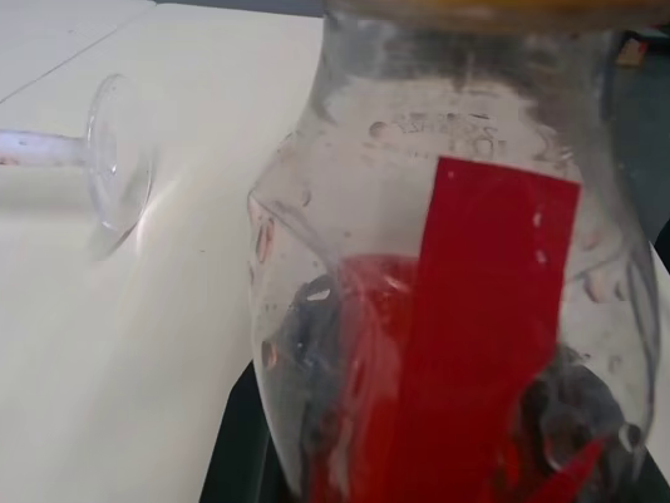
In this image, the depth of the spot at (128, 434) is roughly 15.5 cm.
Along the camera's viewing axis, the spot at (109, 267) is 21.2 cm out.
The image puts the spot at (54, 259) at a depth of 21.5 cm.
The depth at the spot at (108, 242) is 22.4 cm.
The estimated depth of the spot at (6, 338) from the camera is 18.3 cm.
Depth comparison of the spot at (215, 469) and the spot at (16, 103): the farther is the spot at (16, 103).
